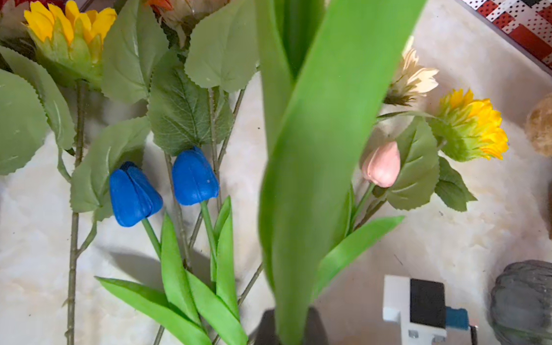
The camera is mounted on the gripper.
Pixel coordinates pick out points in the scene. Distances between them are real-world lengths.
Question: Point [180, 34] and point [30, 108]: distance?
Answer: Best guess: 117 millimeters.

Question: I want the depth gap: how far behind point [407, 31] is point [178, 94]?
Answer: Roughly 212 millimeters farther from the camera.

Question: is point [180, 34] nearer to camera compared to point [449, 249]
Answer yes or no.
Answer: yes

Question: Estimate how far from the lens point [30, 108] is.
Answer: Close to 239 millimeters.

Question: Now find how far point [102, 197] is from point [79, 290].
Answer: They're about 73 millimeters apart.

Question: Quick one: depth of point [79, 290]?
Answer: The depth is 270 millimeters.

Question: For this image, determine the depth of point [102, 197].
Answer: Roughly 253 millimeters from the viewpoint.

